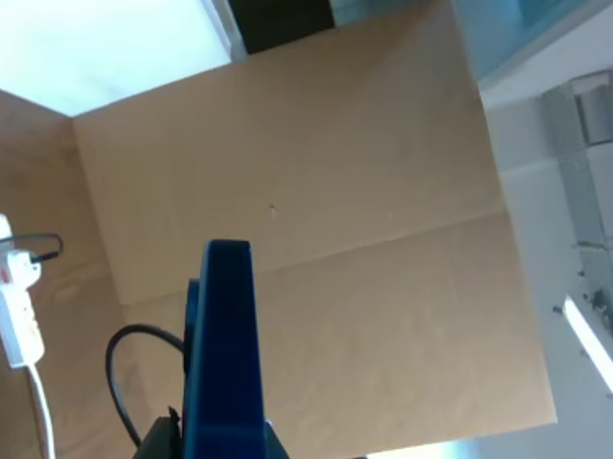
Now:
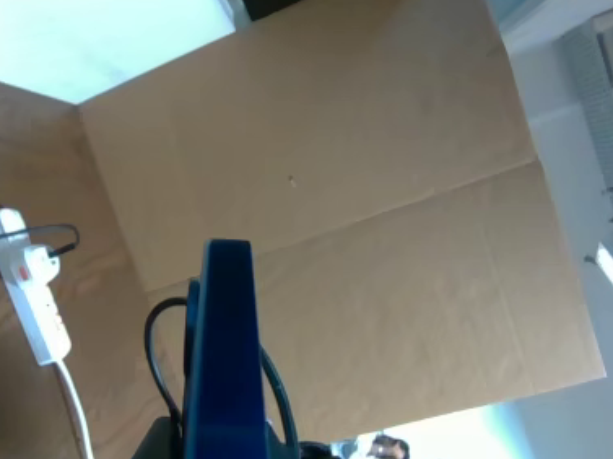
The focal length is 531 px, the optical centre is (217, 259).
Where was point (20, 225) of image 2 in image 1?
[6, 230]
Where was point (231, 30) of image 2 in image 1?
[227, 60]
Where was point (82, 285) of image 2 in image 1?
[60, 293]
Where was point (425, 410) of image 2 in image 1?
[385, 442]
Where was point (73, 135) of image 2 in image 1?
[66, 146]
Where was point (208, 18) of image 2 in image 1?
[205, 47]
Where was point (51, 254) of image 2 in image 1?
[33, 260]
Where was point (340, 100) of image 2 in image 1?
[325, 137]
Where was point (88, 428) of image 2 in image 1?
[53, 434]
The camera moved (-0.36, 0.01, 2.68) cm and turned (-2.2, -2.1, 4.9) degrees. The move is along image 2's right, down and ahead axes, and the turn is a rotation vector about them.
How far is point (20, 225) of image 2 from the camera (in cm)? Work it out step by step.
Same point in image 1: (6, 230)
Lens distortion: small
With the camera's turn undone = (6, 230) rotated by (2.2, 2.1, -4.9) degrees = (25, 227)
Parallax in x = 25 − 20 = 5 px, too small to triangulate
Depth by eye ≈ 69.5 cm
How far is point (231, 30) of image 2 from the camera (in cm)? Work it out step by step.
Same point in image 1: (227, 60)
Lens distortion: small
With the camera's turn undone = (227, 60) rotated by (2.2, 2.1, -4.9) degrees = (229, 35)
Parallax in y = 35 − 30 = 5 px, too small to triangulate
Depth by eye ≈ 95.6 cm
